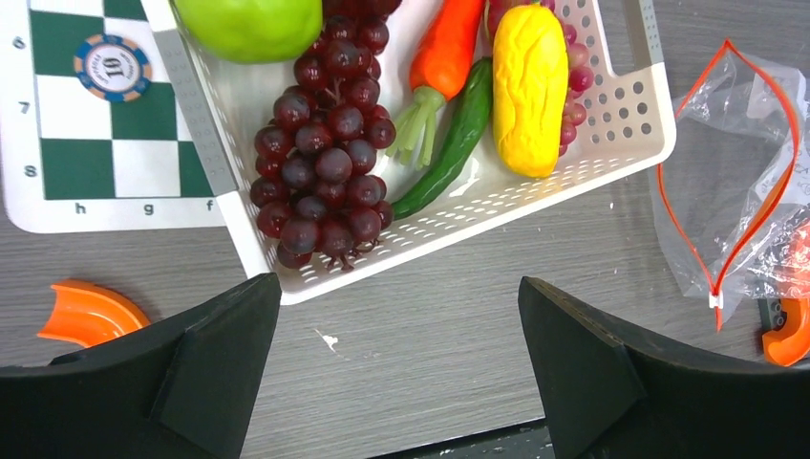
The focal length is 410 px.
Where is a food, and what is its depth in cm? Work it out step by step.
Pixel: (257, 31)
Edge pixels: (190, 32), (320, 32)
Size in pixels = 320 - 190 = 130 px
Real size ≈ 6.5 cm
Depth = focal length × real size / size in pixels = 410 × 6.5 / 130 = 20.5 cm
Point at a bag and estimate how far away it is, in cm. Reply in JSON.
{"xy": [730, 185], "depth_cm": 42.6}
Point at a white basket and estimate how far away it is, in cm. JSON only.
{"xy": [226, 91], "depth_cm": 26.9}
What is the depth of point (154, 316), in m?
0.270
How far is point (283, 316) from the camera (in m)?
0.296
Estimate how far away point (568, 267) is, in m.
0.370
